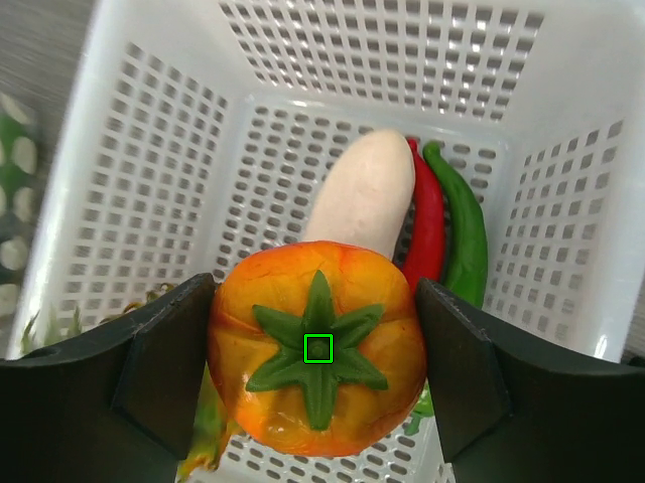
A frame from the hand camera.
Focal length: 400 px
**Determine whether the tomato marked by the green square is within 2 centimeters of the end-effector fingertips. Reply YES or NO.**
NO

